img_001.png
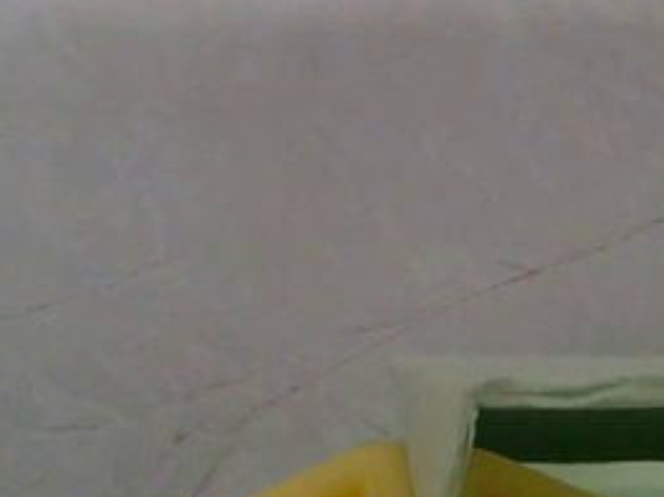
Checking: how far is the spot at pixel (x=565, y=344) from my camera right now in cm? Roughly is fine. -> approximately 21 centimetres
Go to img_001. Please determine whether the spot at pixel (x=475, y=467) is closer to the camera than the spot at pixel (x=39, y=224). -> yes
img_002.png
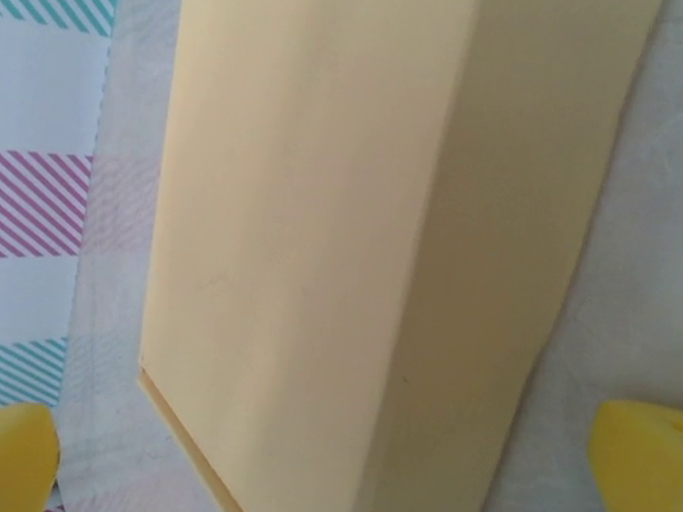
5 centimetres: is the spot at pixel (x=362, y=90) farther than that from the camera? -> yes
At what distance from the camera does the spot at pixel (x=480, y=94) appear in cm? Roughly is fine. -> approximately 8 centimetres
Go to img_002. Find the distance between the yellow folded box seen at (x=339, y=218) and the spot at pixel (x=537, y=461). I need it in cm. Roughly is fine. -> approximately 7 centimetres
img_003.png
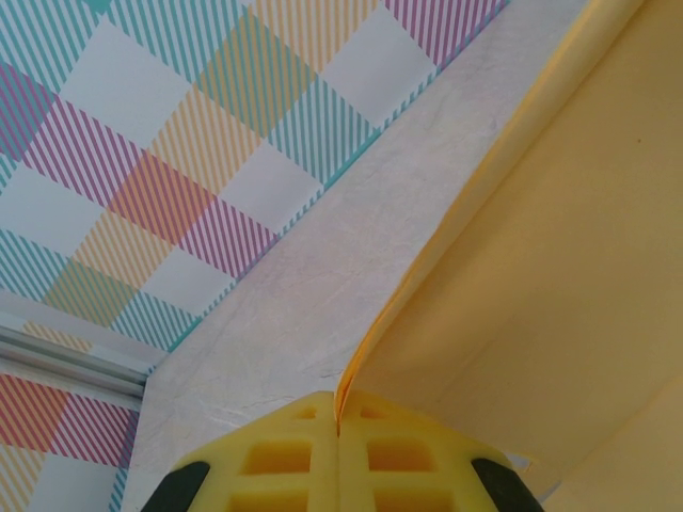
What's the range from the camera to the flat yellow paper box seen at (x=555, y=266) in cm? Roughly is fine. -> approximately 11 centimetres
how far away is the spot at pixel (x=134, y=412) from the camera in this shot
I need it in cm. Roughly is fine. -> approximately 62 centimetres
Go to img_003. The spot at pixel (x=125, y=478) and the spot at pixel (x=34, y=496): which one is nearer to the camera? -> the spot at pixel (x=34, y=496)
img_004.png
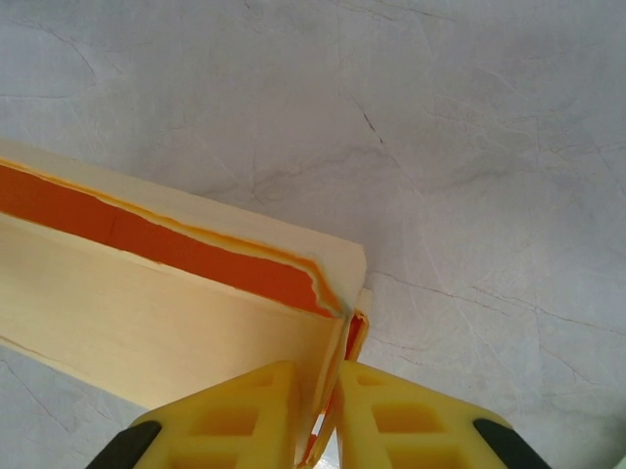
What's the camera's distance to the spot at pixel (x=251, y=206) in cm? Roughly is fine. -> approximately 20 centimetres
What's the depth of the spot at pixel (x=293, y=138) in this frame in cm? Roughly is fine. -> approximately 20 centimetres
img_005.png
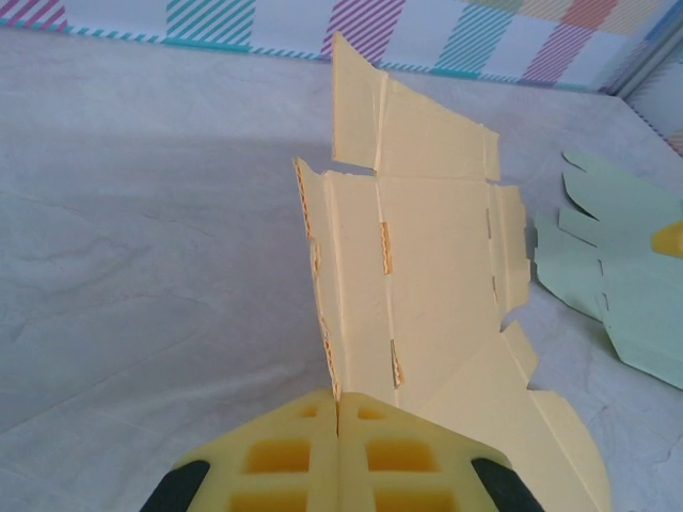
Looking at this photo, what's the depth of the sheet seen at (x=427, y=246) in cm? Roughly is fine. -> approximately 19 centimetres
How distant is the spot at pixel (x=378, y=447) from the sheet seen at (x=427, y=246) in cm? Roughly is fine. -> approximately 13 centimetres
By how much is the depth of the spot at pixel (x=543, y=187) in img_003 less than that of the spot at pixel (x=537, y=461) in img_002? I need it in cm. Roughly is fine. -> 2 centimetres
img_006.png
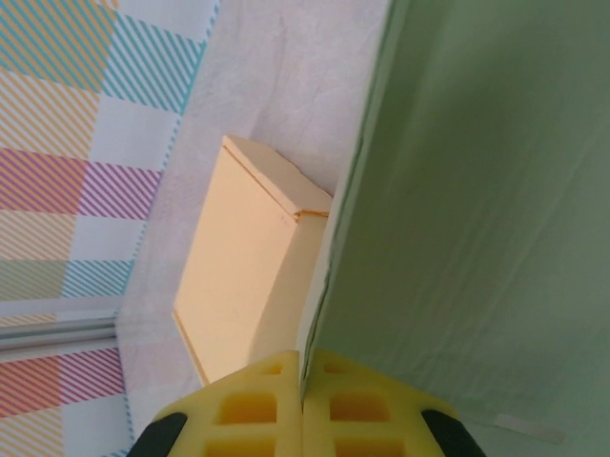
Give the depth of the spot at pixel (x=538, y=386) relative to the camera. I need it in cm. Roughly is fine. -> approximately 12 centimetres
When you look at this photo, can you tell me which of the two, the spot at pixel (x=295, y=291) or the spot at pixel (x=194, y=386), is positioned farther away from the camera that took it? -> the spot at pixel (x=194, y=386)
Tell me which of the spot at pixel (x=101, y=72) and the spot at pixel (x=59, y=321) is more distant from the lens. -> the spot at pixel (x=59, y=321)
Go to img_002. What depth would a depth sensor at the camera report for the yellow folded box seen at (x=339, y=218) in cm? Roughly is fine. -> approximately 10 centimetres
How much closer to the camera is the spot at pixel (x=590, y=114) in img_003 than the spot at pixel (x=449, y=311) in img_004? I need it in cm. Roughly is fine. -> 10 centimetres
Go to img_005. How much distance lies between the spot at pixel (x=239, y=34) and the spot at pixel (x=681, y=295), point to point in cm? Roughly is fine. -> approximately 54 centimetres
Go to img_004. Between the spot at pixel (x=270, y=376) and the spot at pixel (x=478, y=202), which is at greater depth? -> the spot at pixel (x=478, y=202)
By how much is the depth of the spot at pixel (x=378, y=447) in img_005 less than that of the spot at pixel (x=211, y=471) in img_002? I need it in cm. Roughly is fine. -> 7 centimetres
